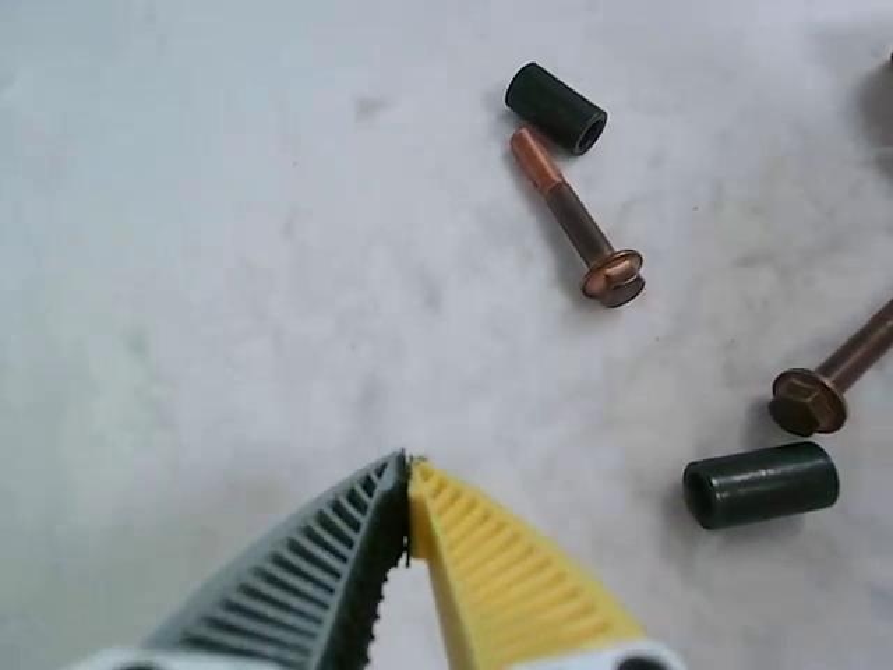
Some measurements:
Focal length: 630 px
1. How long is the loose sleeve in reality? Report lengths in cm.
4
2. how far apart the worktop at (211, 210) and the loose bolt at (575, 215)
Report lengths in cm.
13
